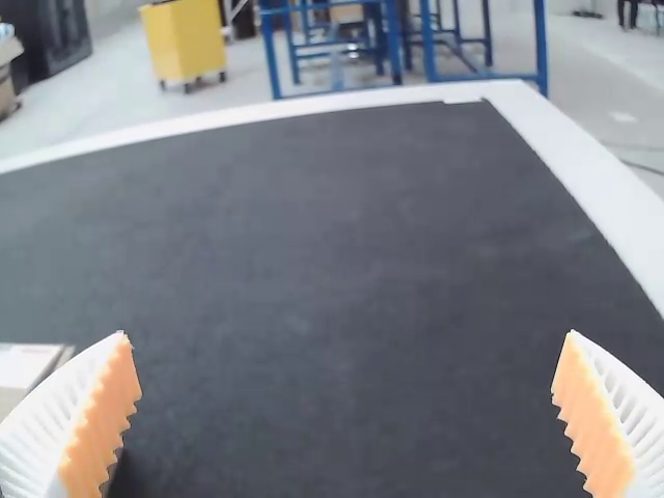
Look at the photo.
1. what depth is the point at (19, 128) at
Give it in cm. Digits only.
468.1
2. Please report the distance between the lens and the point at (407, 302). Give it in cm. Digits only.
45.4
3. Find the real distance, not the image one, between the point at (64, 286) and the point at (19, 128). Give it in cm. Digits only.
523.4
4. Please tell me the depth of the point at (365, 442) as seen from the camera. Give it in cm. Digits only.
33.4
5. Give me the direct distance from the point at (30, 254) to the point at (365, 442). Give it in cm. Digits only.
51.1
